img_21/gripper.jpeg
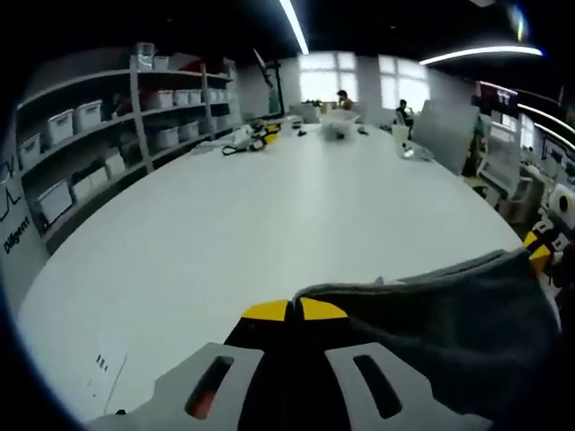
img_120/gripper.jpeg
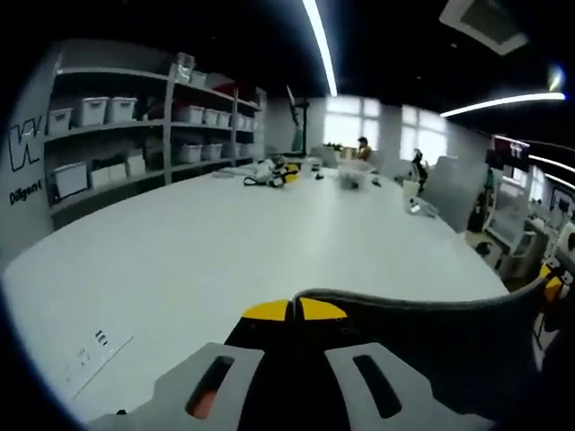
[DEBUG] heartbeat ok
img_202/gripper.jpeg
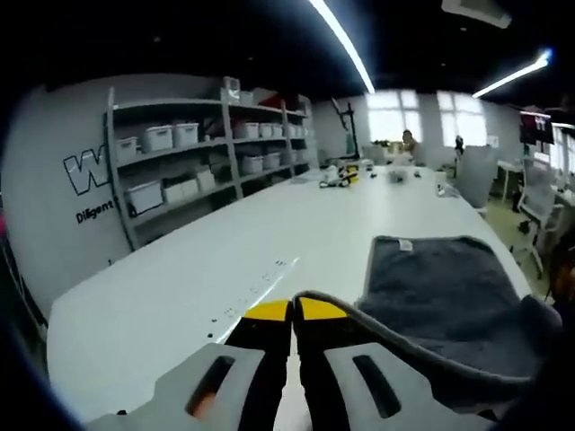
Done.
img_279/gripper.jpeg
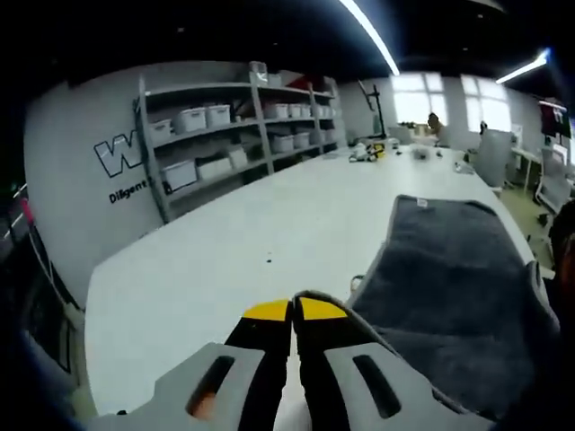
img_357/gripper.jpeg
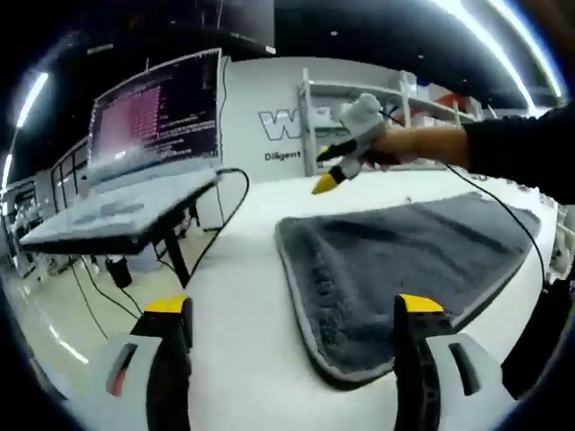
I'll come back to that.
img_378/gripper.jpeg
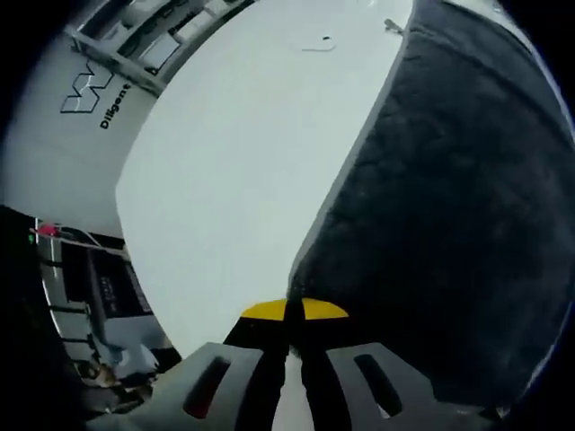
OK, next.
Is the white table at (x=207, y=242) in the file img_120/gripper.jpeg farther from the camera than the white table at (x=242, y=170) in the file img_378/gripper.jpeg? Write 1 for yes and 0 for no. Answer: 1
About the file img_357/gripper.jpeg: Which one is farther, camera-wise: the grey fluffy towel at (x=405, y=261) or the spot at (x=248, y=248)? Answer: The spot at (x=248, y=248).
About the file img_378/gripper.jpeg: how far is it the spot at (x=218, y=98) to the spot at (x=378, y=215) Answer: 276 millimeters.
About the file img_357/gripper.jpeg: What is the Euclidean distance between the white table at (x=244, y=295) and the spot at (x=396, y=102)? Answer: 3457 millimeters.
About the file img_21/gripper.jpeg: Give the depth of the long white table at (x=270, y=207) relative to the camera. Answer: 315 millimeters.
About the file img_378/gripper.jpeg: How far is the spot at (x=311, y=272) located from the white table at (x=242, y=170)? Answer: 116 millimeters.
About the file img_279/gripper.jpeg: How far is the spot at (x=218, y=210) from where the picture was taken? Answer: 724 millimeters.
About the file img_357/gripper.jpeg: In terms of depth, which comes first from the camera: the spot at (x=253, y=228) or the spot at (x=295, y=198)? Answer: The spot at (x=253, y=228).
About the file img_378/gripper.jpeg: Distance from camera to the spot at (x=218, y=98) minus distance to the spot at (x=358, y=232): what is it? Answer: 118 millimeters.
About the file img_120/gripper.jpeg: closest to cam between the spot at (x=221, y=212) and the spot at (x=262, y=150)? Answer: The spot at (x=221, y=212).
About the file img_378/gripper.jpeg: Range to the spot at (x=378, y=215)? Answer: 118 millimeters.
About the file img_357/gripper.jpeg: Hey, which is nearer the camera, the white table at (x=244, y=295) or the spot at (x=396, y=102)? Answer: The white table at (x=244, y=295).
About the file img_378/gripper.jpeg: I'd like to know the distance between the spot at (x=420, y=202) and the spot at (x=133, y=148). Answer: 731 millimeters.
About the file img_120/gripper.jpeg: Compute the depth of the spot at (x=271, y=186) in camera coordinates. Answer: 797 millimeters.
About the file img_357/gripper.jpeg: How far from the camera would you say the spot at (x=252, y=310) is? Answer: 174 millimeters.
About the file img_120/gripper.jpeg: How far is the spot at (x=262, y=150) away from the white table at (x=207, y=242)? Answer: 4920 millimeters.
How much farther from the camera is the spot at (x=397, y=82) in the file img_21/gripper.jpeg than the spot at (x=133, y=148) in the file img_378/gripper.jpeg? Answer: 3564 millimeters.
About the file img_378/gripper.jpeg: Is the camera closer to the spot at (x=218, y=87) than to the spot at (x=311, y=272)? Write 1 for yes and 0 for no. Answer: 0
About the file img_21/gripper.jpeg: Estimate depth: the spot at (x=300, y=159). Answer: 544 millimeters.
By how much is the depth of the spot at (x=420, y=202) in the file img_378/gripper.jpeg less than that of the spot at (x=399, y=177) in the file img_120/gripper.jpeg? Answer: 5018 millimeters.
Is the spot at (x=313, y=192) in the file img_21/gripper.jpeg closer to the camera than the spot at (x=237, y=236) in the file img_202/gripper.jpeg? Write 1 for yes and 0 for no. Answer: 1
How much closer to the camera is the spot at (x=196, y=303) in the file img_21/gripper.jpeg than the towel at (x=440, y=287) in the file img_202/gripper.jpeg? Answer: 80 millimeters.
